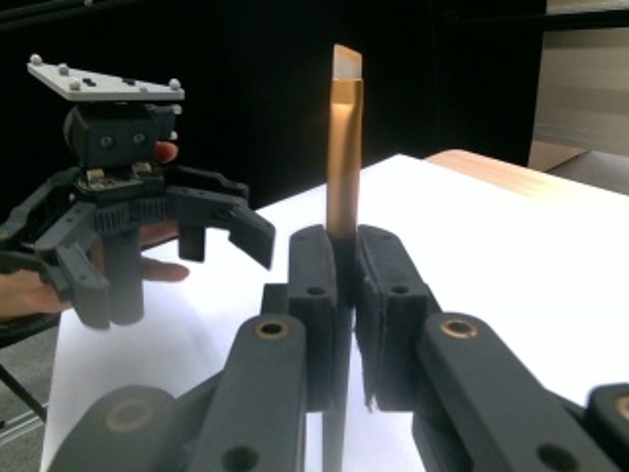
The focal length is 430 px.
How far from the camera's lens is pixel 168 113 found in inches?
10.10

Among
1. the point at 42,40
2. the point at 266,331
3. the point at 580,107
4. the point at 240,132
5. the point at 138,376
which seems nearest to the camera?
the point at 266,331

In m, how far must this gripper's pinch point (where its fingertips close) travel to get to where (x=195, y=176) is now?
0.18

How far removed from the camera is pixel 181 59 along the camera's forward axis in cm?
108.8

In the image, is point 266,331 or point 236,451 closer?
point 236,451

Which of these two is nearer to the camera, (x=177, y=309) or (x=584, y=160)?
(x=177, y=309)

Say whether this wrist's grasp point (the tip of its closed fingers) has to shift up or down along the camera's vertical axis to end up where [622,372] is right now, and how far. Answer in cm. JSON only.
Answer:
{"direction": "down", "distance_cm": 7.8}

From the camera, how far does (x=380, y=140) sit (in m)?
1.57

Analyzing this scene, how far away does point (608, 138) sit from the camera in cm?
150.4

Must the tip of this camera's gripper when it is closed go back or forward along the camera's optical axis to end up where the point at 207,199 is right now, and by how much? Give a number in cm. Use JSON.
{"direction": "forward", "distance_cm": 13.3}

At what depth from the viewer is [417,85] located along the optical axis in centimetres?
155.6

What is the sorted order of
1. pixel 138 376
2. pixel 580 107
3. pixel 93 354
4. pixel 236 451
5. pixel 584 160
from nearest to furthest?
pixel 236 451 → pixel 138 376 → pixel 93 354 → pixel 580 107 → pixel 584 160

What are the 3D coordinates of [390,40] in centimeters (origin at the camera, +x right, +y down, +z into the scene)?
(25.6, -66.6, 145.4)

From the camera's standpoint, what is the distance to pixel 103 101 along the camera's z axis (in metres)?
0.23

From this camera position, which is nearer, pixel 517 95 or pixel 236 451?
pixel 236 451

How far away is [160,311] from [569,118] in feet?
5.55

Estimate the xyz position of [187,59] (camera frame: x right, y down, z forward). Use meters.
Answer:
(-0.330, -0.458, 1.097)

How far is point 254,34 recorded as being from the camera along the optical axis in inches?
46.57

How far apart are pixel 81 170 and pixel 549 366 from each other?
315mm

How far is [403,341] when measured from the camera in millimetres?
78

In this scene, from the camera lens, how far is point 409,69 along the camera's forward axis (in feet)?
4.99

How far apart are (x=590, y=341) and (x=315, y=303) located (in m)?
0.29

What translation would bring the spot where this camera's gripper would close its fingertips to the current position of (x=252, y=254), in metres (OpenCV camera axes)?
(-0.042, 0.005, 0.134)

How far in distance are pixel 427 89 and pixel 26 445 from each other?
168.2 centimetres

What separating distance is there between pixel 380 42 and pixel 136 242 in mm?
1376

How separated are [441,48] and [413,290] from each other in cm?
162.6

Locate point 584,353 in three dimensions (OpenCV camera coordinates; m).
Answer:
(0.177, 0.077, 0.283)
